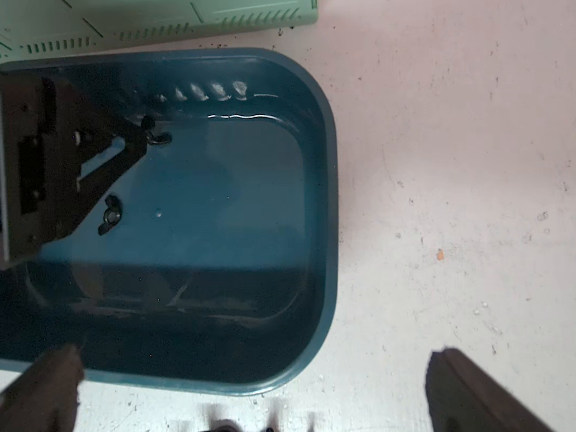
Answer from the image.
**Seen from the wrist camera, should the robot steer its gripper left or right to retreat from the loose wing nut @ (107, 213)?**
right

**Looking through the wrist camera, on which side of the gripper would you not find the loose wing nut @ (107, 213): left or right?**
right

